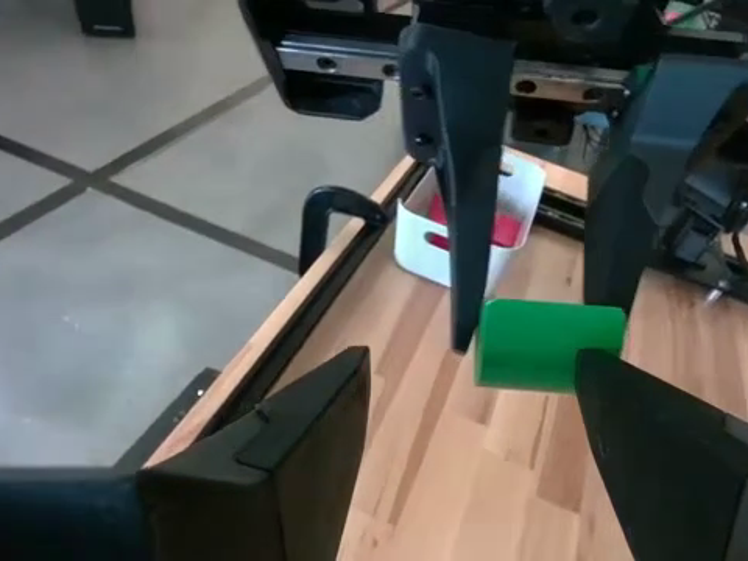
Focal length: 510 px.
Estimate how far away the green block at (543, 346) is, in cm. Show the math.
Physical span ≈ 3.0 cm
Edge pixels: (477, 341), (620, 352)
Span in pixels = √((620 − 477)² + (352 − 341)²) = 143 px
Distance from the camera = focal length × physical span ÷ span in pixels = 510 × 3.0 ÷ 143 = 10.7 cm
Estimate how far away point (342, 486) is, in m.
0.082
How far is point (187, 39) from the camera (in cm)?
289.5
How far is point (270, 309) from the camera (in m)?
1.598
